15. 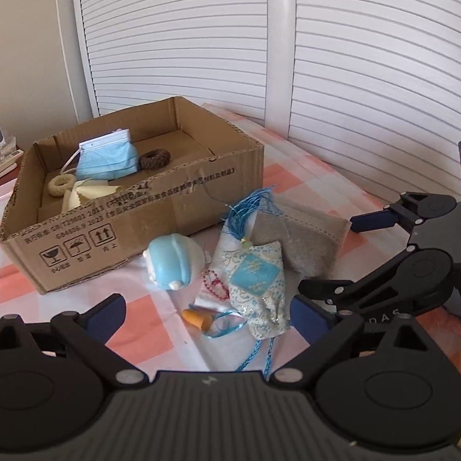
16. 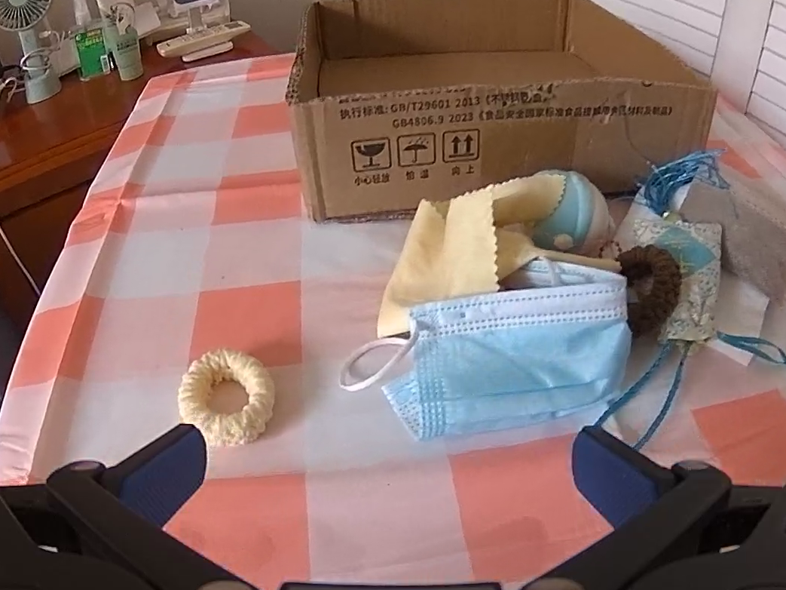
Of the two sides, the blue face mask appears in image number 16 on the right.
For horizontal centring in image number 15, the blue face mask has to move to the right.
